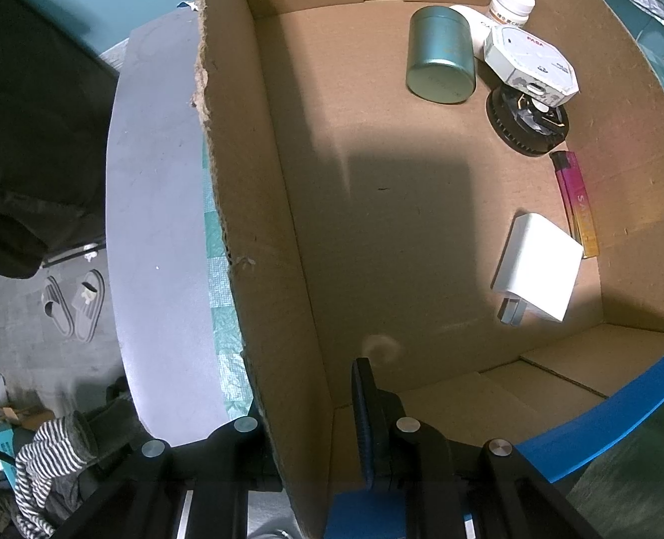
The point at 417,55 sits 14.3 centimetres from the camera.
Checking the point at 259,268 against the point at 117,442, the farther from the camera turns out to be the point at 117,442.
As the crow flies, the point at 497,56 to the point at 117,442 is 98.0 centimetres.
